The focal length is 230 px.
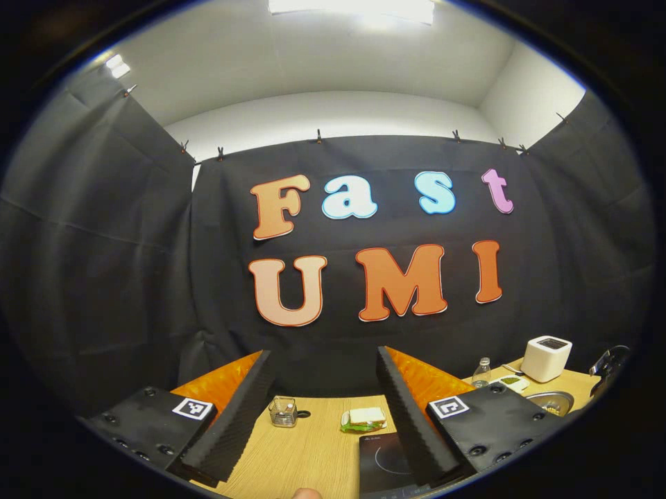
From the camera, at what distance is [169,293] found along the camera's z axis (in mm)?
657

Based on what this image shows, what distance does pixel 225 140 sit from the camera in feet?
5.70

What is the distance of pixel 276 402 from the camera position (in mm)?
533

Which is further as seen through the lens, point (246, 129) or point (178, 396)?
point (246, 129)

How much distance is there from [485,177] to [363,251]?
79.6 centimetres

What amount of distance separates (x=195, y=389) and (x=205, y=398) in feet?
0.03

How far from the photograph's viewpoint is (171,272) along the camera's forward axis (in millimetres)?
699

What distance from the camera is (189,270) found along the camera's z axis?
0.83 m

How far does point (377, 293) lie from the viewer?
0.80 meters

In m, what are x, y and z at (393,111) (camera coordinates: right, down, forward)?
(0.642, -1.603, 1.813)

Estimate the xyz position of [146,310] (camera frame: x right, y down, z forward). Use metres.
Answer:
(-0.608, 0.225, 0.508)

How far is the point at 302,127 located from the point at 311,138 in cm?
90.3

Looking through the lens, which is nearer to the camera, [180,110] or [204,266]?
[204,266]

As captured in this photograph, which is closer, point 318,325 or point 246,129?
point 318,325

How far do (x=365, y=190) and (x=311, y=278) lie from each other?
0.48m

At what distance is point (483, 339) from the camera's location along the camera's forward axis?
27.93 inches

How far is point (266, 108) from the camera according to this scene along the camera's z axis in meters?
1.86

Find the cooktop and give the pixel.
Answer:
(381,461)
